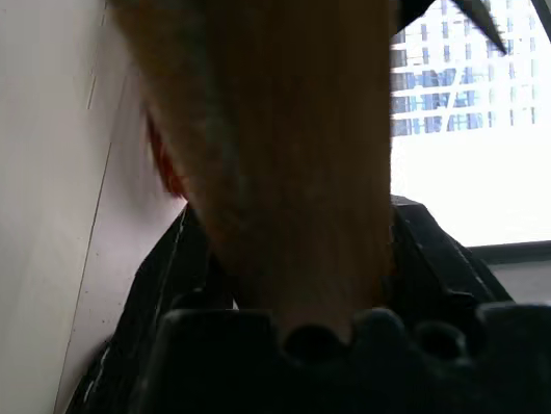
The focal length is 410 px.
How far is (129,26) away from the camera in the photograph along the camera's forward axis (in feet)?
0.202

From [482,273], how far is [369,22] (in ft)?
0.143

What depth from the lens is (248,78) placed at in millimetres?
63

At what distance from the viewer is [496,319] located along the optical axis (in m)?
0.061

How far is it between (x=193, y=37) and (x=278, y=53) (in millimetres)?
13

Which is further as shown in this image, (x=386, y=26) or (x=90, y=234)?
(x=90, y=234)

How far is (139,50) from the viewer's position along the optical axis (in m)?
0.064

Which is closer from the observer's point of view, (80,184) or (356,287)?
(356,287)

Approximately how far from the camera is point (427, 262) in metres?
0.067

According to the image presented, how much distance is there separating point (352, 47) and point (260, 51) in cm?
1.4

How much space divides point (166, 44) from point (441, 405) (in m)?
0.062

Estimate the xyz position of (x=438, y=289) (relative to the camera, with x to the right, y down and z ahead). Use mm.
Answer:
(25, 13, 65)

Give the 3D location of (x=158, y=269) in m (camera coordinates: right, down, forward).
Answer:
(-0.020, 0.011, 0.070)

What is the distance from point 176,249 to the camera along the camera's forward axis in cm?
7.3

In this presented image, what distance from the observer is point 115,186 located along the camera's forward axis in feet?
1.114

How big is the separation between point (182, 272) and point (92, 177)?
0.270 m

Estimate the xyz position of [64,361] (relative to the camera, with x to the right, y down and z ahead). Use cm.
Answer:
(-13.7, 10.1, 26.6)

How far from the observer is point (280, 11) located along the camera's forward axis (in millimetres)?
57

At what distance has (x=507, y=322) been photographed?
61 millimetres

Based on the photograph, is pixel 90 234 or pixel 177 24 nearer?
pixel 177 24
